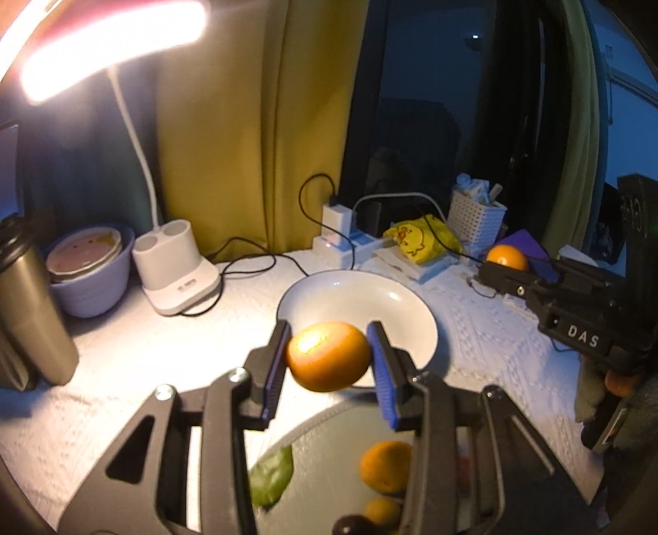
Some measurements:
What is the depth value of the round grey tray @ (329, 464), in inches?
Depth: 5.9 inches.

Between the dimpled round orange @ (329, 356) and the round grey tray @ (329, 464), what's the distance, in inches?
Around 5.2 inches.

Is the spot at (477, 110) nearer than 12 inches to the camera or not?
No

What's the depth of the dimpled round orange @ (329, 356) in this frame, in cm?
It's 9.2 centimeters away.

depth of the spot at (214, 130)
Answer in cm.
Close to 25.0 centimeters.

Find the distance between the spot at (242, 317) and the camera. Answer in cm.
It's roughly 28.3 centimeters from the lens.

